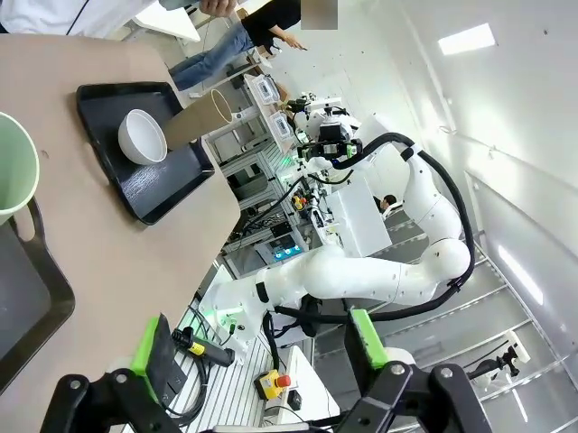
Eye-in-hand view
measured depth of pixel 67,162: 42 cm
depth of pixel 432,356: 298 cm
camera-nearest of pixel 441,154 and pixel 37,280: pixel 37,280
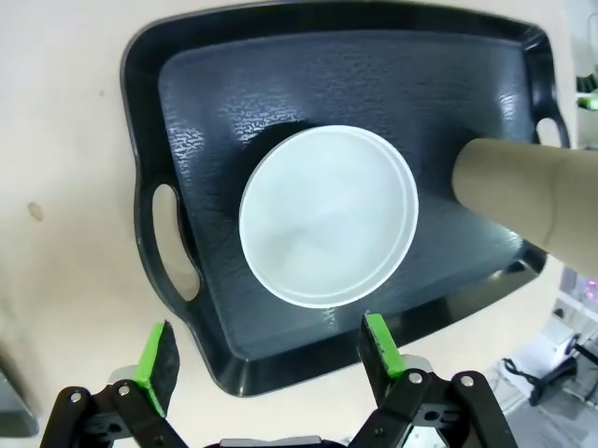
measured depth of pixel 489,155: 23 cm
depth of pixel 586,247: 15 cm
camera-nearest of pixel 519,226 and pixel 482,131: pixel 519,226
